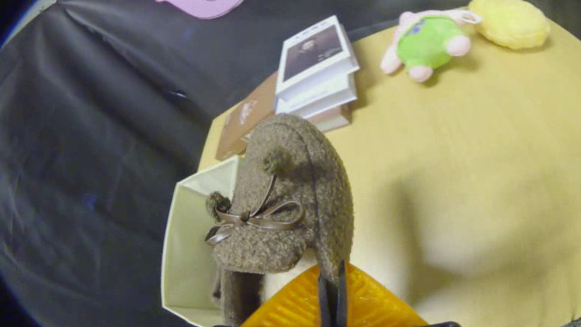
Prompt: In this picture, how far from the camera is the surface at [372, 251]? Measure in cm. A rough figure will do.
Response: That's 31 centimetres.

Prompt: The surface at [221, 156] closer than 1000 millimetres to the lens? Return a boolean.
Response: True

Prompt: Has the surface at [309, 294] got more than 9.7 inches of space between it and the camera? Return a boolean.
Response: False

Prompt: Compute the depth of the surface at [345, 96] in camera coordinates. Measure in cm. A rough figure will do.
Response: It's 42 centimetres away.

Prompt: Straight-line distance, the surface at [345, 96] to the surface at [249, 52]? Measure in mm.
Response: About 585 millimetres, straight-line.

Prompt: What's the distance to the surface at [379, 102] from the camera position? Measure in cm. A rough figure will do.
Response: 44 centimetres.

